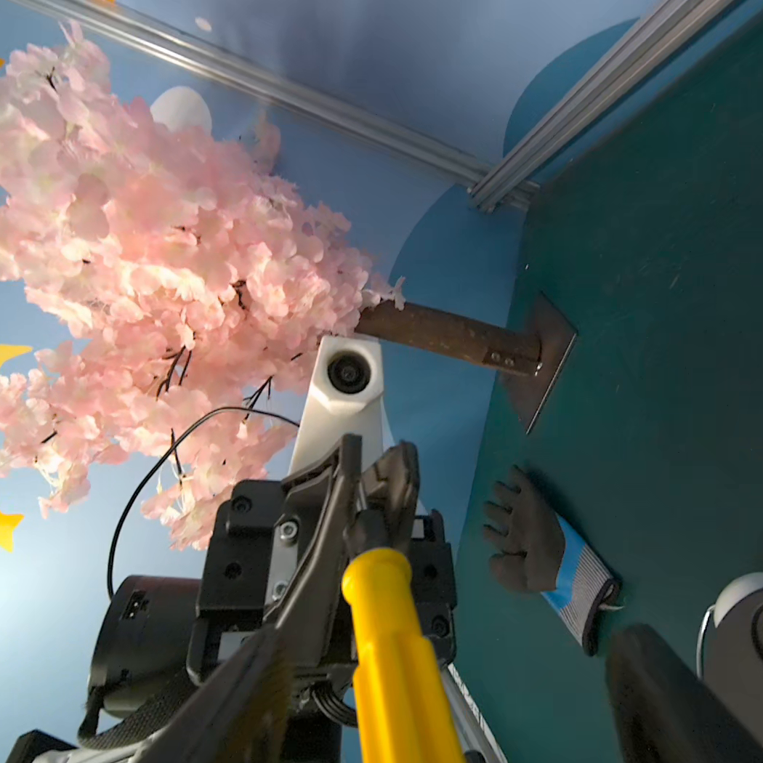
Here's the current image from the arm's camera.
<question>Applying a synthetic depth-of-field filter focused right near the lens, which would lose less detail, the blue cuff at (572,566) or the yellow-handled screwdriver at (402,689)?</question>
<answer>The yellow-handled screwdriver</answer>
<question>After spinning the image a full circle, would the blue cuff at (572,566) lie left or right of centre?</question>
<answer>Right</answer>
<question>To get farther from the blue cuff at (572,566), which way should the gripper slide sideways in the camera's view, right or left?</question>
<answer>Left</answer>
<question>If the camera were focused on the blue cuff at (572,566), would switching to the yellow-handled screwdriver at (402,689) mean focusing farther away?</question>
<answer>No</answer>
